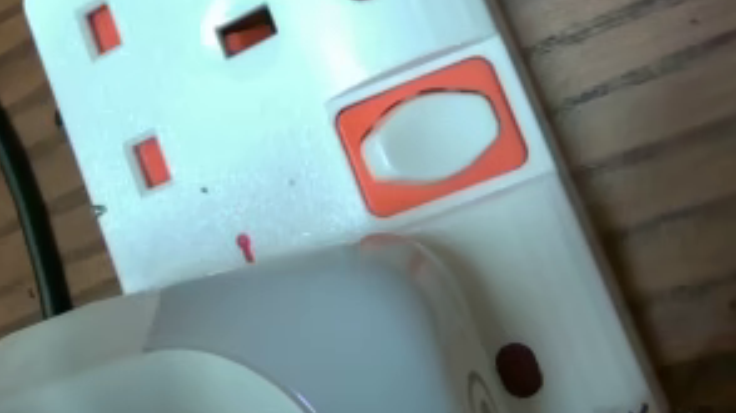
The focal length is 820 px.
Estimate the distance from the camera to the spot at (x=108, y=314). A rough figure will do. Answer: 92 mm.
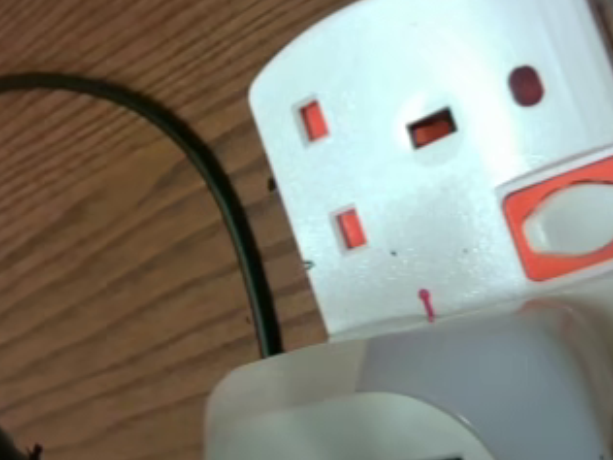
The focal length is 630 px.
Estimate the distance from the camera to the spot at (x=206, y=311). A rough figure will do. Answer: 178 mm.
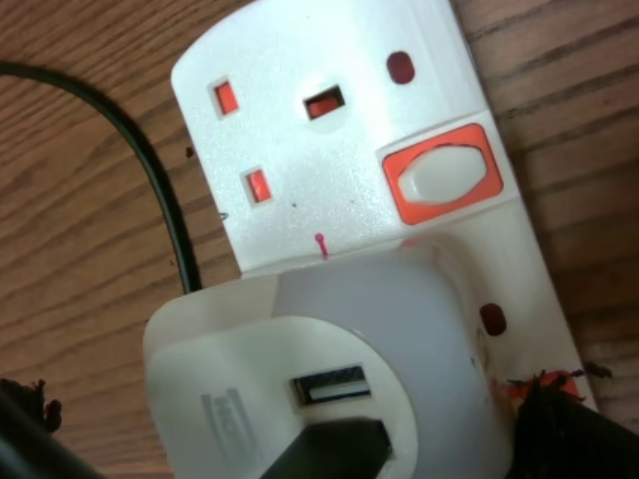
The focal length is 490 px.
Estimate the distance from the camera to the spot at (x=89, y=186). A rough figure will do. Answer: 165 mm.
